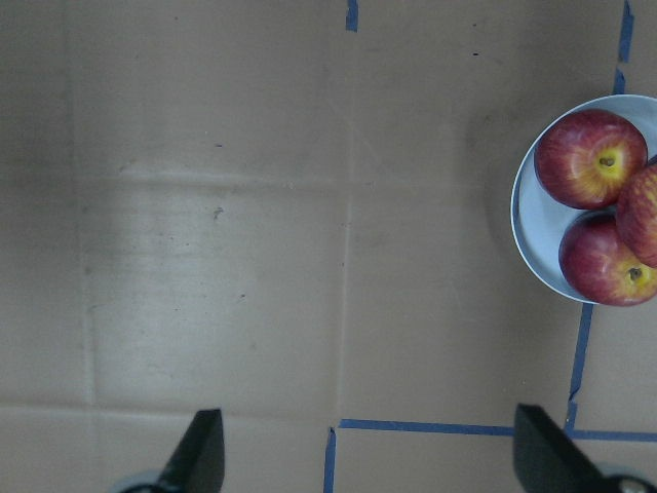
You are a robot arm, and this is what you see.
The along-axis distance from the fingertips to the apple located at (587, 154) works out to 8.2 inches.
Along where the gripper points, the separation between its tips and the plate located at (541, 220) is 10.8 inches.
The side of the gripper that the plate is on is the right.
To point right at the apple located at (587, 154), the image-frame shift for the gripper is up.
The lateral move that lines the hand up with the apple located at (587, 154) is 7.0 inches right.
